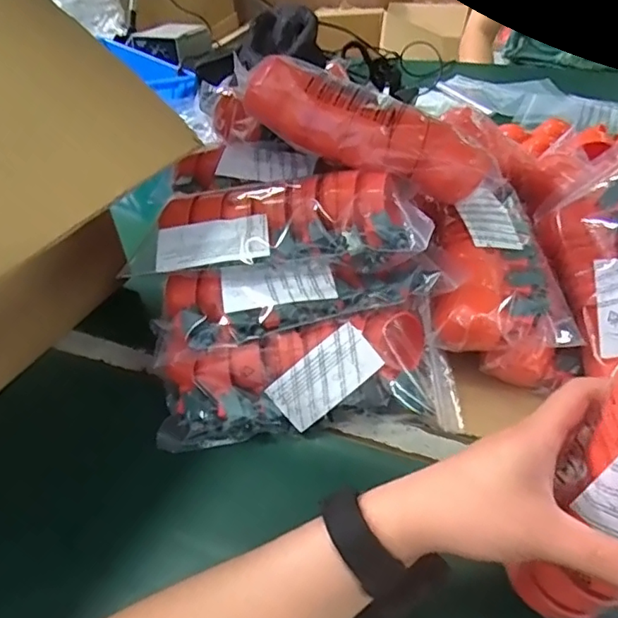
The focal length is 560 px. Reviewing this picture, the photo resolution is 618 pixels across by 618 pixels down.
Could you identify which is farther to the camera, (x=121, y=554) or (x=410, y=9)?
(x=410, y=9)

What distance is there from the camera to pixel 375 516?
31.6cm

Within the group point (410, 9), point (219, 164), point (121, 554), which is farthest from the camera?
point (410, 9)

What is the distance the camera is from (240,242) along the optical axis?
1.613ft

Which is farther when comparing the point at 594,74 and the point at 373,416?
the point at 594,74

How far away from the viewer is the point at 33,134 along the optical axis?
0.506 metres

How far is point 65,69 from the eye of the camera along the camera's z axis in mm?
498

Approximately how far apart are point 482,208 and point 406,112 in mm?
129

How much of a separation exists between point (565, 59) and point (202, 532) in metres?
1.285

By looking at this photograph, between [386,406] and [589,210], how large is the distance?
0.288 metres

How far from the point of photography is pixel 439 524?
0.306 m

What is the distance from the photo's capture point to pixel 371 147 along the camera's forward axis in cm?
50.4

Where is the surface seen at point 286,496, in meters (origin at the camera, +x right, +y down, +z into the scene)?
(-0.019, 0.162, 0.485)

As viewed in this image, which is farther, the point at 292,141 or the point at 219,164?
the point at 219,164

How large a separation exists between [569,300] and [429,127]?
210 mm

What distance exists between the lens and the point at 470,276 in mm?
516

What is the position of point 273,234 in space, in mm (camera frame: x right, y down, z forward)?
(-31, -65, 493)

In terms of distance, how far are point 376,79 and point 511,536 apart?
858 millimetres

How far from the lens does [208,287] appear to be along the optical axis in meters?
0.510

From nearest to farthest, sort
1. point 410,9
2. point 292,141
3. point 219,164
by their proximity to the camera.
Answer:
point 292,141 < point 219,164 < point 410,9

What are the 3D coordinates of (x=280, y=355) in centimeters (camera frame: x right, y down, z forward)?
(-2.5, 4.1, 49.6)

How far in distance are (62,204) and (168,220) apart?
125 millimetres

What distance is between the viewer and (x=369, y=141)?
0.504 meters
